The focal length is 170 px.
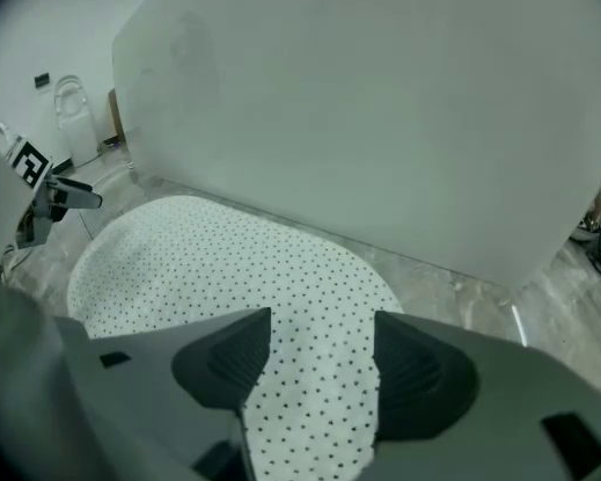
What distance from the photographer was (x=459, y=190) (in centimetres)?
31.1

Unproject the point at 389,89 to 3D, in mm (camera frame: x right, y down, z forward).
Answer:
(168, -293, 238)

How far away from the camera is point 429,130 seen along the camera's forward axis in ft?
0.855

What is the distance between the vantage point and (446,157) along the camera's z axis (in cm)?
27.9

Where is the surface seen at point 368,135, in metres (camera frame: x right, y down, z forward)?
(0.146, -0.230, 0.319)

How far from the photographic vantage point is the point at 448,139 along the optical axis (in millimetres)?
253

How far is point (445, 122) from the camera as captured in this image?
0.769 feet

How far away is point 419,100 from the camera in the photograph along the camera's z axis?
9.07 inches

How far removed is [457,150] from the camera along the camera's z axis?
25.6cm

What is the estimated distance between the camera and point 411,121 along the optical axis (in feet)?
0.865

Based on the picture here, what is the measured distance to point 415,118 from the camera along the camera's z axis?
25.8cm
